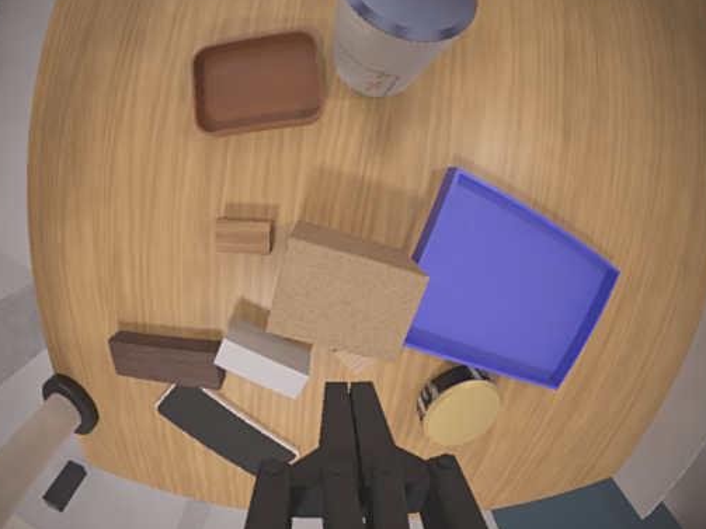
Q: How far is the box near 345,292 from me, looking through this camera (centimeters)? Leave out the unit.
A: 19.0
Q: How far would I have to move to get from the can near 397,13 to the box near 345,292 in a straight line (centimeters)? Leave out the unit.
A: 15.0
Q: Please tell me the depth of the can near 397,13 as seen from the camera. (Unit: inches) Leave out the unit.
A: 4.3
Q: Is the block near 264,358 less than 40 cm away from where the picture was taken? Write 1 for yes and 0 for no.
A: 1
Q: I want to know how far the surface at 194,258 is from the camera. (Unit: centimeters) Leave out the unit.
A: 25.1
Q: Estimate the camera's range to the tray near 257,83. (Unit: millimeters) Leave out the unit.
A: 217
